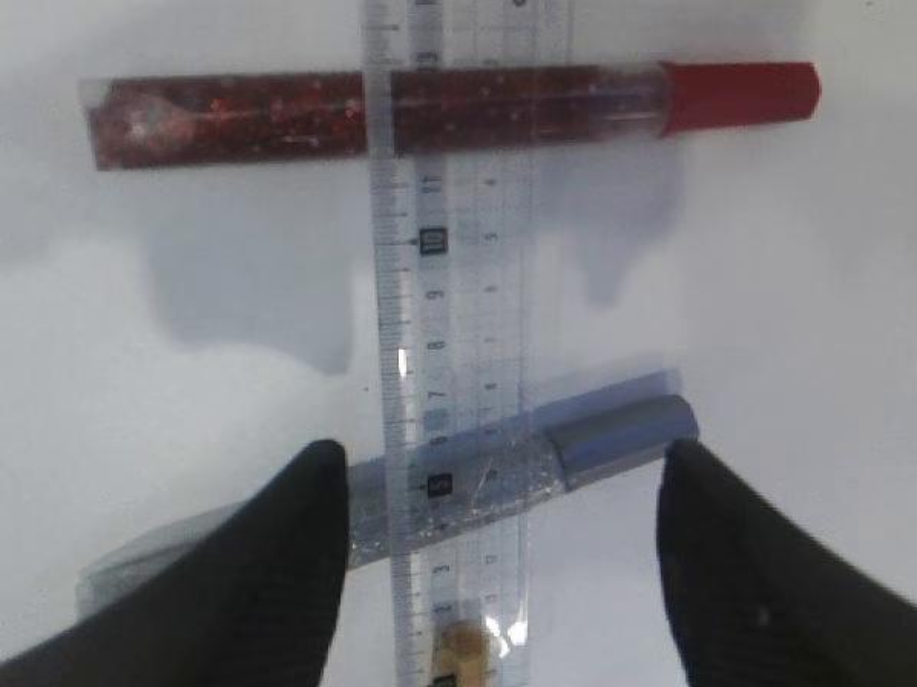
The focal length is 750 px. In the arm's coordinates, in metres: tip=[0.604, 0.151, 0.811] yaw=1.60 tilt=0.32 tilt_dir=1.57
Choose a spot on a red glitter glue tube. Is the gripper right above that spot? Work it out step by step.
Red glitter glue tube: at (164, 120)
Spot straight below the gripper: (442, 377)
Gap right in the picture ~ -0.045 m
Gap up in the picture ~ 0.055 m
Picture right, in the arm's axes = (cos(yaw), sin(yaw)) = (cos(1.60), sin(1.60)) = (-0.029, 1.000)
Picture up, in the arm's axes = (-sin(yaw), cos(yaw)) = (-1.000, -0.029)
Move = gap right * picture right + gap up * picture up = -0.045 * (-0.029, 1.000) + 0.055 * (-1.000, -0.029) = (-0.054, -0.047) m
New position = tip + move = (0.604, 0.151) + (-0.054, -0.047) = (0.550, 0.104) m
Length of the move = sqrt((-0.054)**2 + (-0.047)**2) = 0.072 m
Lined up (within 0.02 m)? 0.072 >= 0.02, so no
